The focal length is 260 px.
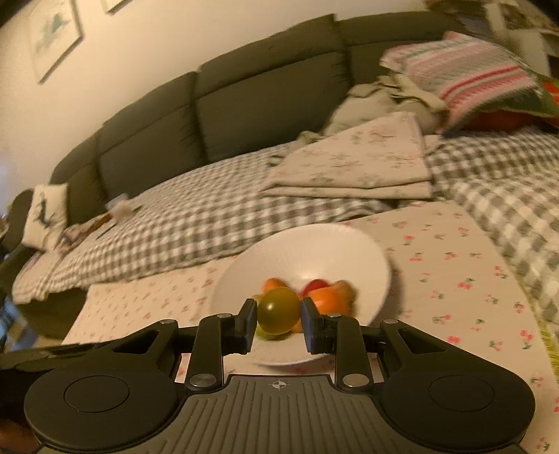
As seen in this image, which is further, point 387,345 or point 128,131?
point 128,131

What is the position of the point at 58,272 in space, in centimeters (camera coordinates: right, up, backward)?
(-77.2, -10.6, -65.6)

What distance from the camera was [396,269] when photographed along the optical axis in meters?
0.294

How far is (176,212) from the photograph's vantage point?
1.801 ft

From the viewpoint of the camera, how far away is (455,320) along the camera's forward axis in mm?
205

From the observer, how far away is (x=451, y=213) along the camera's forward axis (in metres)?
0.300

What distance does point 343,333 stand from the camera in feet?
0.275

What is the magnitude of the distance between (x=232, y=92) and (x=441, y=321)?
36.93 inches

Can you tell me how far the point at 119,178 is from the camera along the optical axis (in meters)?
1.013

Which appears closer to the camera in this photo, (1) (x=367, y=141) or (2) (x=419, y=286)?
(2) (x=419, y=286)

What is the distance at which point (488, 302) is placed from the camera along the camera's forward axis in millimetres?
192

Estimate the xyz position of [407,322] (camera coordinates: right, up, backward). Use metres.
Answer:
(0.130, -0.083, -0.236)

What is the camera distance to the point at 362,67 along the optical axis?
0.706m

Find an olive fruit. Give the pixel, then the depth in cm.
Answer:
(278, 311), 12.9 cm

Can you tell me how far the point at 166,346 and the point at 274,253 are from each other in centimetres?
29.8

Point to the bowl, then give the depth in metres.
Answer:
(314, 251), 0.350 metres

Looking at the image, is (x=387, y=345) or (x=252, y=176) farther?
(x=252, y=176)

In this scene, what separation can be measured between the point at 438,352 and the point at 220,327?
7.7cm

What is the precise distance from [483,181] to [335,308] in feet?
1.003
